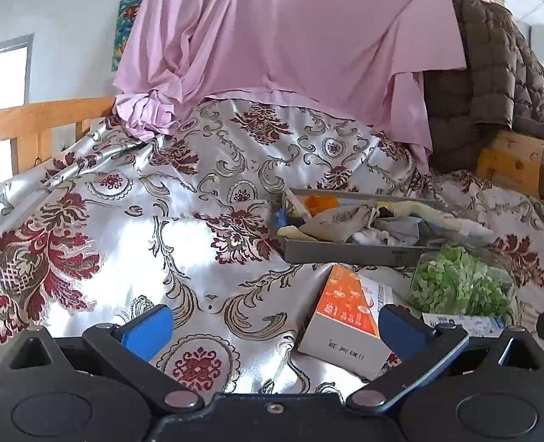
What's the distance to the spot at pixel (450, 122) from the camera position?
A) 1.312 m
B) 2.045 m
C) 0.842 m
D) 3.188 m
C)
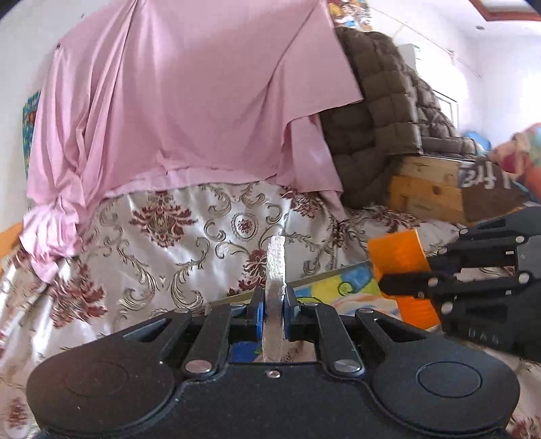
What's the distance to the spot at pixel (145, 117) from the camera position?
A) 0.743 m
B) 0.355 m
A)
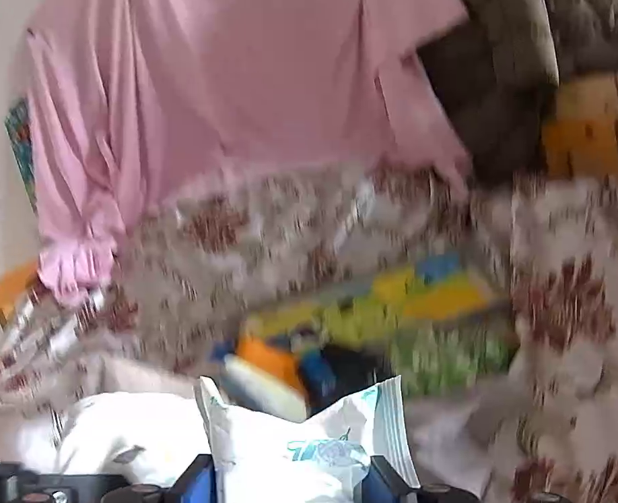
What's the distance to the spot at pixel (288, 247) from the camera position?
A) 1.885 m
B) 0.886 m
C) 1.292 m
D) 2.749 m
B)
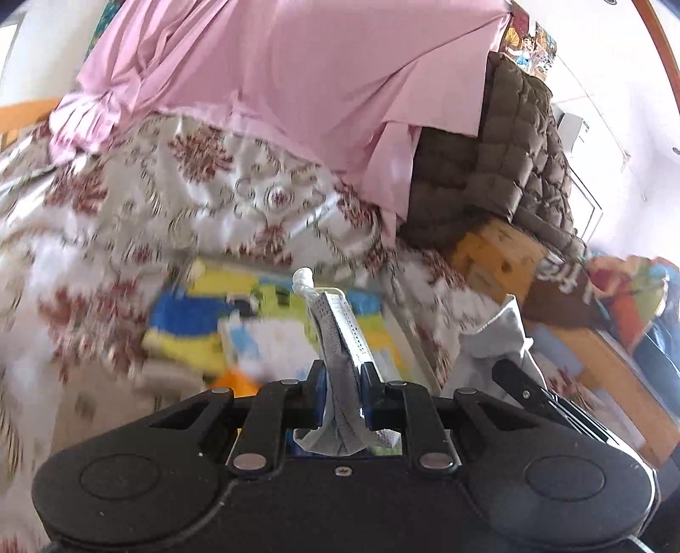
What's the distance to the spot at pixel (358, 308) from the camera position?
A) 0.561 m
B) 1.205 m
A)
